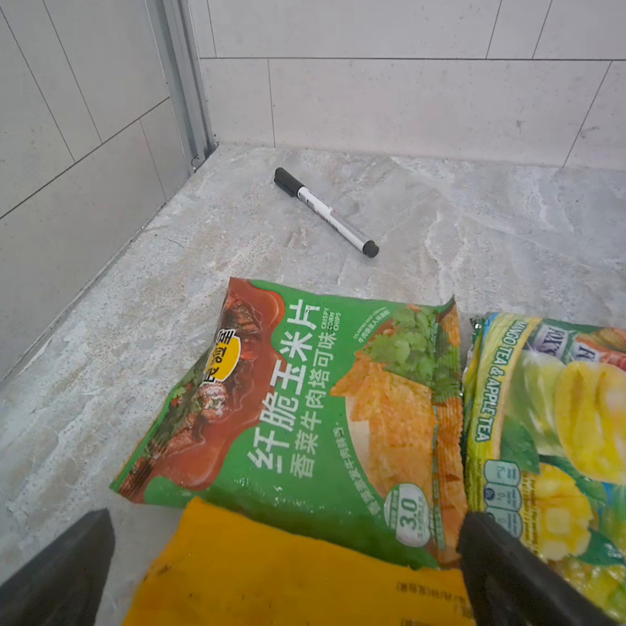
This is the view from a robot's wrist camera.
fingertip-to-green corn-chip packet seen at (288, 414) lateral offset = Right: 0.4 cm.
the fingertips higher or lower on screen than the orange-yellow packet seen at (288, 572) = Higher.
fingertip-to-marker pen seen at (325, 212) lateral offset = Right: 3.8 cm.
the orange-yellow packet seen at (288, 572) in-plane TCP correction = Right: 0.2 cm, down: 2.7 cm.
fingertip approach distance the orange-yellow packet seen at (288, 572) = 0.6 cm.
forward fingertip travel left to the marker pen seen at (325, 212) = 24.6 cm.
